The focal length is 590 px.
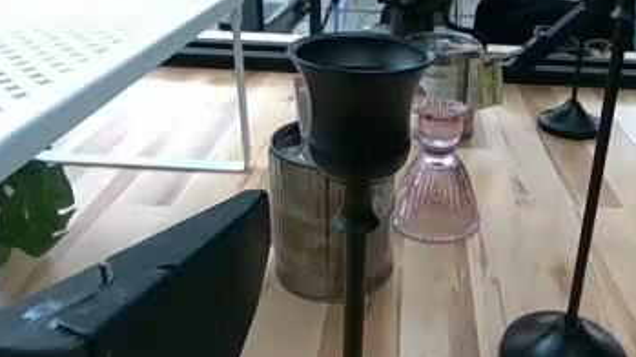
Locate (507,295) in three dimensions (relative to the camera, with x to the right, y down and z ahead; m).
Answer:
(0.118, 0.074, 0.360)

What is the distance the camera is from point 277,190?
0.356 metres

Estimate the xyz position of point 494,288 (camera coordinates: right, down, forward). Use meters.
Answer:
(0.112, 0.070, 0.368)

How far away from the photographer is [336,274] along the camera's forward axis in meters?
0.362

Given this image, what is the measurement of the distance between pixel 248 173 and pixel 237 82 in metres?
0.079

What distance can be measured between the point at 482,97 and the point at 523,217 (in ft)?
0.510

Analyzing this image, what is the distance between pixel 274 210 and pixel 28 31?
6.45 inches

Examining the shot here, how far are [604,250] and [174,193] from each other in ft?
1.087

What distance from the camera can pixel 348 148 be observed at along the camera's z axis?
0.422 ft

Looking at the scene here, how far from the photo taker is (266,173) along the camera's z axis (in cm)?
51.9

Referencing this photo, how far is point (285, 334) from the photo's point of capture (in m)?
0.346

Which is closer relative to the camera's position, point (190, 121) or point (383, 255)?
point (383, 255)

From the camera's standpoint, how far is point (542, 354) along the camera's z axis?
297mm

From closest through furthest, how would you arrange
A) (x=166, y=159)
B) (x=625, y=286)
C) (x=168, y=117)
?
(x=625, y=286) < (x=166, y=159) < (x=168, y=117)

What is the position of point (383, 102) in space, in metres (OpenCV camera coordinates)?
(0.014, -0.016, 0.124)

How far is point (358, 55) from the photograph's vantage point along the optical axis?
133 mm

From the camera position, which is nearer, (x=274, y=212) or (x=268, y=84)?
(x=274, y=212)

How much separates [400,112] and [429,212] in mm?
307

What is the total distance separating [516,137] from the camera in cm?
56.4

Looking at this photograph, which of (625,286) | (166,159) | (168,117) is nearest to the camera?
(625,286)

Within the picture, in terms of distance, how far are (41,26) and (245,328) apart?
1.002ft

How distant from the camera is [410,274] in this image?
38.7 cm

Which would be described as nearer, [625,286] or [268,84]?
[625,286]
